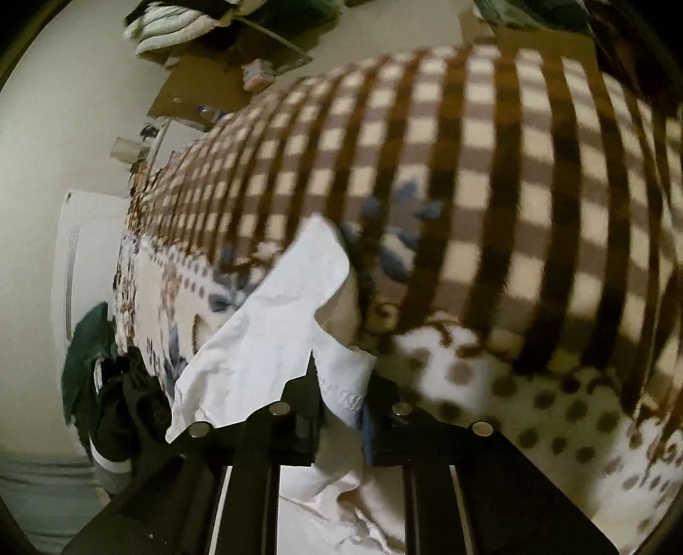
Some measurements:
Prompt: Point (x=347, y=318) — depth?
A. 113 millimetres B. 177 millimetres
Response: A. 113 millimetres

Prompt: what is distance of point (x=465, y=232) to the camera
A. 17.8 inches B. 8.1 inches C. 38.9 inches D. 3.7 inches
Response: D. 3.7 inches

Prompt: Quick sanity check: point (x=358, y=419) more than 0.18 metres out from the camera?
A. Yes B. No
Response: B. No

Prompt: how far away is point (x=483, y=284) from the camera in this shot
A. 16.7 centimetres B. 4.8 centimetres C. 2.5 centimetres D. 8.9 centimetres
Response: D. 8.9 centimetres

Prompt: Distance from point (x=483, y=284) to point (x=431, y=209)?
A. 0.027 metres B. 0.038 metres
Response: B. 0.038 metres

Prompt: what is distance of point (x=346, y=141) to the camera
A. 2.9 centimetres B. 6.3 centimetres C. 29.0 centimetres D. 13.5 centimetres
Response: D. 13.5 centimetres

